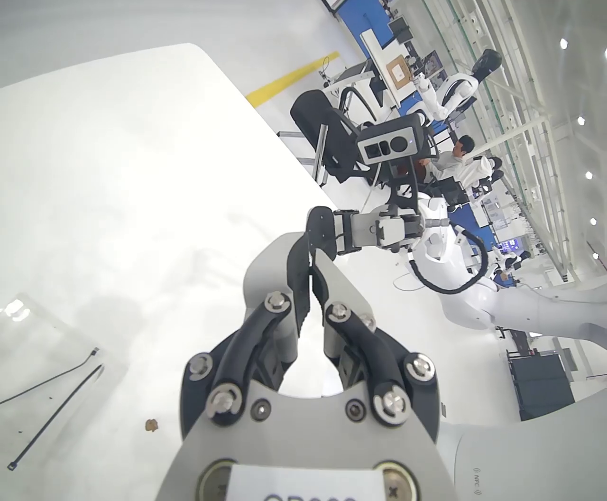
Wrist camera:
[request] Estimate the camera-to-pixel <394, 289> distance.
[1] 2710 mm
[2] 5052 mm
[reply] 1
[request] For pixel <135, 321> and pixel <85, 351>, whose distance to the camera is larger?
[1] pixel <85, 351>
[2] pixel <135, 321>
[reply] 2
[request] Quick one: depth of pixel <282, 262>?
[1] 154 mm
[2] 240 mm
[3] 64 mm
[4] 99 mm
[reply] 4
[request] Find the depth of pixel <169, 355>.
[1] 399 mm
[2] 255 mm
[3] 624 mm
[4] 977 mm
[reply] 2
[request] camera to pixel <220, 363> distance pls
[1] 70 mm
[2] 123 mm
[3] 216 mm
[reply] 1
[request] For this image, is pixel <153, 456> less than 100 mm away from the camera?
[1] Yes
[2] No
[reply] 2
